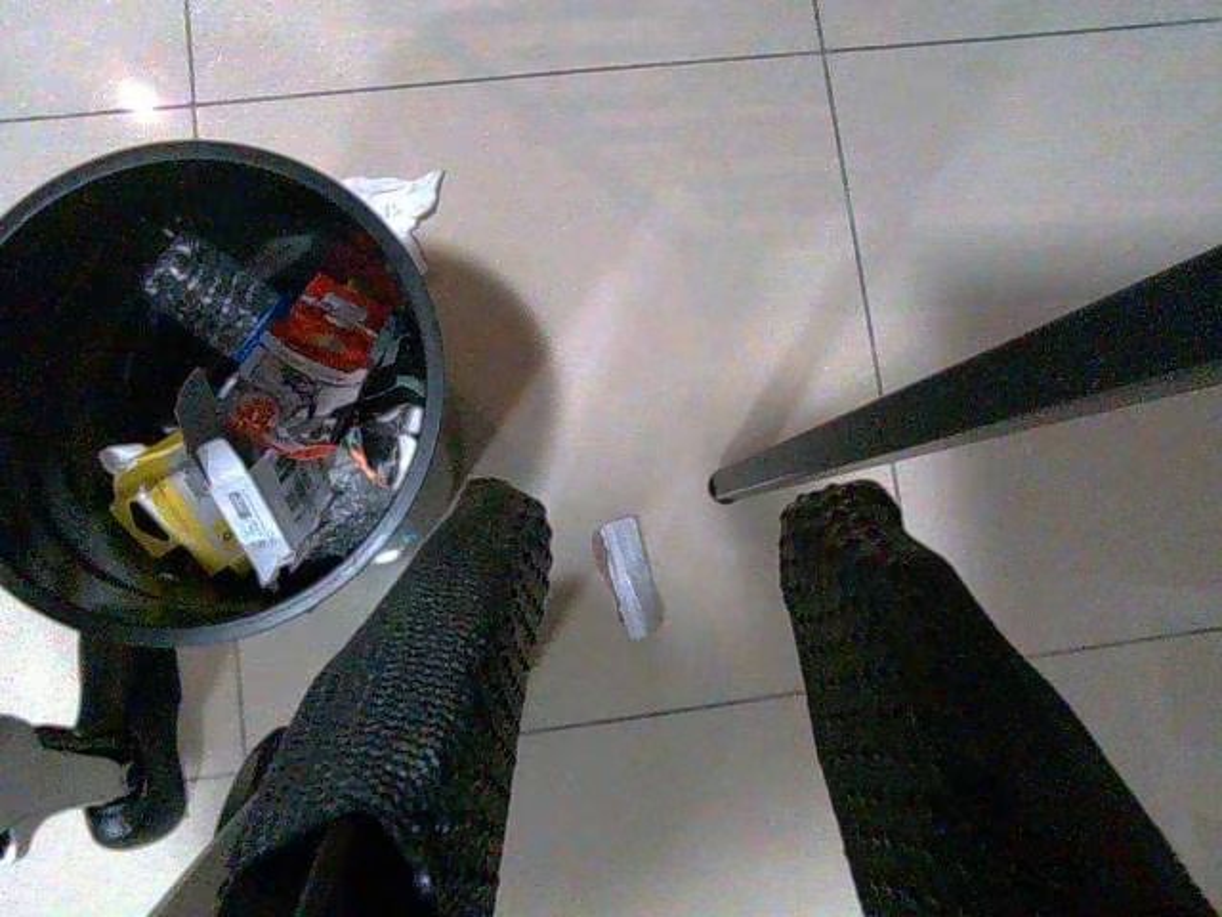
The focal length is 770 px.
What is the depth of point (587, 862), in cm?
58.9
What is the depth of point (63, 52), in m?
0.627
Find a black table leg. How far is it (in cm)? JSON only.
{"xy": [974, 402], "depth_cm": 22.1}
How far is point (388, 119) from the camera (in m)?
0.634
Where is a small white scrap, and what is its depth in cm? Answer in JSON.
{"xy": [627, 574], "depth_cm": 58.7}
